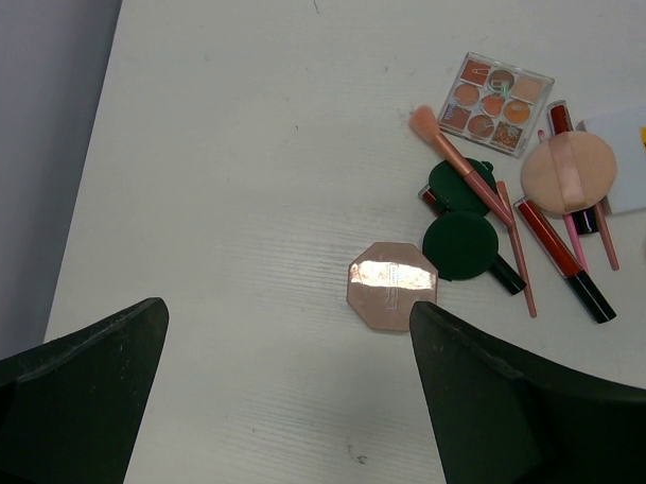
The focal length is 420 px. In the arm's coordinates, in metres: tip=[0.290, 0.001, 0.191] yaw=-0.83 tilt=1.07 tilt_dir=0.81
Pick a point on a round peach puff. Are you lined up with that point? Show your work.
Round peach puff: pixel (568, 173)
Where the gripper would land, going straight down: (328, 325)
Offset right in the picture ≈ 0.174 m
Offset up in the picture ≈ 0.105 m
Picture right, in the arm's axes = (cos(yaw), sin(yaw)) = (cos(-0.83), sin(-0.83)) = (0.675, -0.738)
Picture up, in the arm's axes = (-sin(yaw), cos(yaw)) = (0.738, 0.675)
Move = offset right × picture right + offset up × picture up = 0.174 × (0.675, -0.738) + 0.105 × (0.738, 0.675) = (0.195, -0.058) m
New position = tip + move = (0.290, 0.001) + (0.195, -0.058) = (0.485, -0.057) m
Distance to move = √(0.195² + (-0.058)²) = 0.203 m
Lined up (within 0.02 m)? 0.203 ≥ 0.02, so no
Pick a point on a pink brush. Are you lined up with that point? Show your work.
Pink brush: pixel (458, 159)
Where the gripper would land, going straight down: (328, 325)
Offset right in the picture ≈ 0.102 m
Offset up in the picture ≈ 0.122 m
Picture right, in the arm's axes = (cos(yaw), sin(yaw)) = (cos(-0.83), sin(-0.83)) = (0.675, -0.738)
Picture up, in the arm's axes = (-sin(yaw), cos(yaw)) = (0.738, 0.675)
Move = offset right × picture right + offset up × picture up = 0.102 × (0.675, -0.738) + 0.122 × (0.738, 0.675) = (0.159, 0.007) m
New position = tip + move = (0.290, 0.001) + (0.159, 0.007) = (0.449, 0.008) m
Distance to move = √(0.159² + 0.007²) = 0.159 m
Lined up (within 0.02 m)? 0.159 ≥ 0.02, so no
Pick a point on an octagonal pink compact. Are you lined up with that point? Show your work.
Octagonal pink compact: pixel (391, 284)
Where the gripper would land, going straight down: (328, 325)
Offset right in the picture ≈ 0.048 m
Offset up in the picture ≈ 0.028 m
Picture right, in the arm's axes = (cos(yaw), sin(yaw)) = (cos(-0.83), sin(-0.83)) = (0.675, -0.738)
Picture up, in the arm's axes = (-sin(yaw), cos(yaw)) = (0.738, 0.675)
Move = offset right × picture right + offset up × picture up = 0.048 × (0.675, -0.738) + 0.028 × (0.738, 0.675) = (0.053, -0.017) m
New position = tip + move = (0.290, 0.001) + (0.053, -0.017) = (0.343, -0.016) m
Distance to move = √(0.053² + (-0.017)²) = 0.056 m
Lined up (within 0.02 m)? 0.056 ≥ 0.02, so no
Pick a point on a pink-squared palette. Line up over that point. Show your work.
Pink-squared palette: pixel (495, 103)
Where the gripper would land, going straight down: (328, 325)
Offset right in the picture ≈ 0.135 m
Offset up in the picture ≈ 0.172 m
Picture right, in the arm's axes = (cos(yaw), sin(yaw)) = (cos(-0.83), sin(-0.83)) = (0.675, -0.738)
Picture up, in the arm's axes = (-sin(yaw), cos(yaw)) = (0.738, 0.675)
Move = offset right × picture right + offset up × picture up = 0.135 × (0.675, -0.738) + 0.172 × (0.738, 0.675) = (0.218, 0.016) m
New position = tip + move = (0.290, 0.001) + (0.218, 0.016) = (0.508, 0.017) m
Distance to move = √(0.218² + 0.016²) = 0.219 m
Already lined up (within 0.02 m)? 0.219 ≥ 0.02, so no
